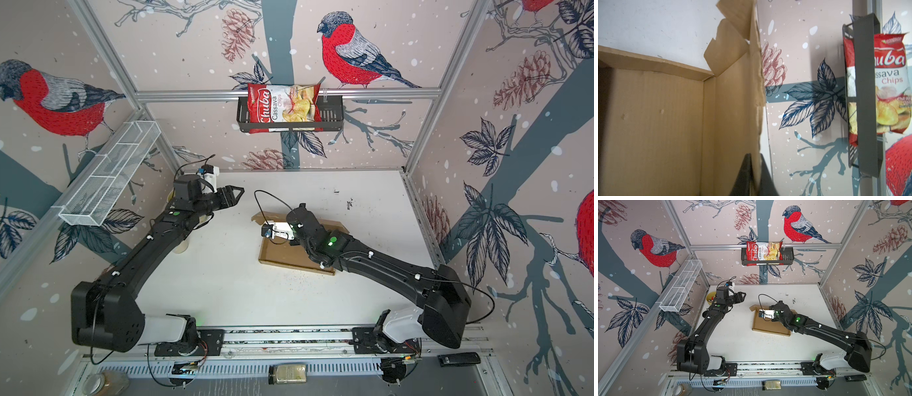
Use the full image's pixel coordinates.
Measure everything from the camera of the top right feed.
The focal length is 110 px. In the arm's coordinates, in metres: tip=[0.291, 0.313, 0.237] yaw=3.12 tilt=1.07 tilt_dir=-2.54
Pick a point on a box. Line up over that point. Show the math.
Box: at (657, 119)
Spot straight below the gripper: (668, 131)
Gap right in the picture ≈ -0.015 m
Gap up in the picture ≈ 0.023 m
Picture right, in the arm's axes = (cos(yaw), sin(yaw)) = (cos(3.12), sin(3.12)) = (-1.000, 0.022)
Picture up, in the arm's axes = (-sin(yaw), cos(yaw)) = (-0.022, -1.000)
Move = gap right × picture right + gap up × picture up = -0.015 × (-1.000, 0.022) + 0.023 × (-0.022, -1.000) = (0.014, -0.023) m
Goal = tip + move = (0.291, 0.313) + (0.014, -0.023) = (0.305, 0.290) m
Length of the move = √(0.014² + (-0.023)²) = 0.027 m
Lined up to begin with (within 0.02 m)? 0.027 ≥ 0.02, so no
